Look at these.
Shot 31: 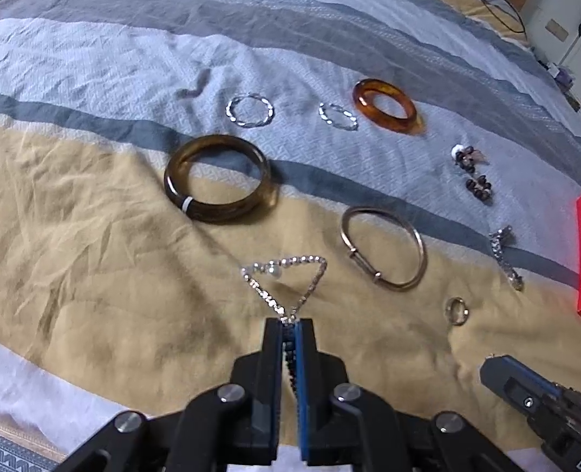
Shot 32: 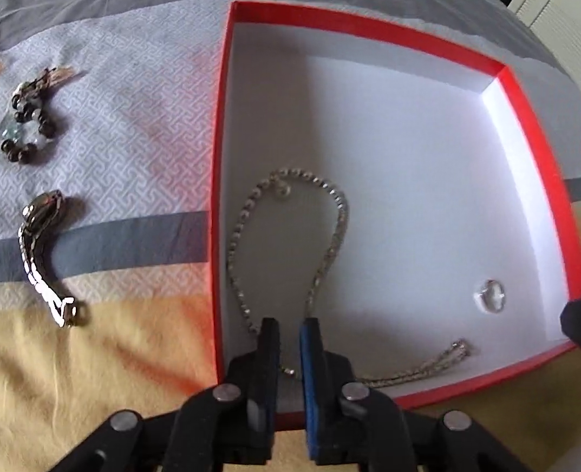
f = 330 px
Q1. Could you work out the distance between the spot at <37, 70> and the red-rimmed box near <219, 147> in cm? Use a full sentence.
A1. The spot at <37, 70> and the red-rimmed box near <219, 147> sit about 17.7 cm from each other.

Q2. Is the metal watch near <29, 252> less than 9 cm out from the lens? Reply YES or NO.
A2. NO

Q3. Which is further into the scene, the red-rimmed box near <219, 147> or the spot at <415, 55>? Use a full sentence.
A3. Between the red-rimmed box near <219, 147> and the spot at <415, 55>, the greater distance from the camera belongs to the spot at <415, 55>.

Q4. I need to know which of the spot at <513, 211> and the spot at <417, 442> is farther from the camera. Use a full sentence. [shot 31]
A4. Between the spot at <417, 442> and the spot at <513, 211>, the one that lies farther from the camera is the spot at <513, 211>.

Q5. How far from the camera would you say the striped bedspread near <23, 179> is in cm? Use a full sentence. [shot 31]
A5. The picture puts the striped bedspread near <23, 179> at a depth of 18.4 cm.

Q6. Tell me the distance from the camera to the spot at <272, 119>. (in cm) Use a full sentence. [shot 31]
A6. The camera is separated from the spot at <272, 119> by 27.1 cm.

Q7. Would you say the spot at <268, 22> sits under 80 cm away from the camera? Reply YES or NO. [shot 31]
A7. YES

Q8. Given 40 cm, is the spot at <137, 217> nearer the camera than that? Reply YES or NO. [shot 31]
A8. YES

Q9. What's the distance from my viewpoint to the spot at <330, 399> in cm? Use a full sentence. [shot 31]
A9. Relative to the camera, the spot at <330, 399> sits at a depth of 7.4 cm.

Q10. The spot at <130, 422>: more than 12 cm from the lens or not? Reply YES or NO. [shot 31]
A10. NO

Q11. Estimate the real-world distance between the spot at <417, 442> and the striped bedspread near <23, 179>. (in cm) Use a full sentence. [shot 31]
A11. The spot at <417, 442> and the striped bedspread near <23, 179> sit about 27.2 cm from each other.

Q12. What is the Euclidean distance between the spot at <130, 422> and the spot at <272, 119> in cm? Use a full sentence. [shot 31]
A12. The 3D distance between the spot at <130, 422> and the spot at <272, 119> comes to 25.5 cm.

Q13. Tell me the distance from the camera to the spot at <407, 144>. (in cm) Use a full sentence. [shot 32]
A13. Looking through the camera, the spot at <407, 144> is about 18.5 cm away.

